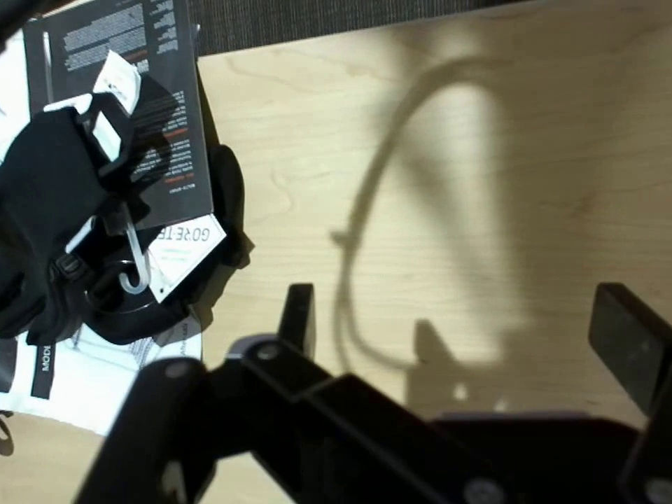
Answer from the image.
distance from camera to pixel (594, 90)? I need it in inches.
That's 9.1 in.

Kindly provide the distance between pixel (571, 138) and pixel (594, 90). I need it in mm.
23 mm or so.

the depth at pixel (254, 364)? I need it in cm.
I'd estimate 11.2 cm.

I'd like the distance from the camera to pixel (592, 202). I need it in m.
Approximately 0.240 m.

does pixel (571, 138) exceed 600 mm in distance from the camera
no

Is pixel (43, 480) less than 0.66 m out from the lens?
yes

